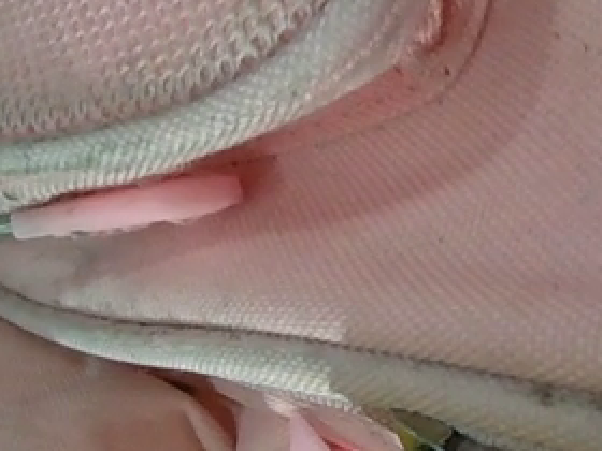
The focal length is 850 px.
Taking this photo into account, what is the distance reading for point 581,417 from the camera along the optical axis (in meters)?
0.07

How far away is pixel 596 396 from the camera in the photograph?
0.219ft

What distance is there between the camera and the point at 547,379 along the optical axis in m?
0.07

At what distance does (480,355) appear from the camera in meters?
0.07

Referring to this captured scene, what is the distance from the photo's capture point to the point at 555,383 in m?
0.07
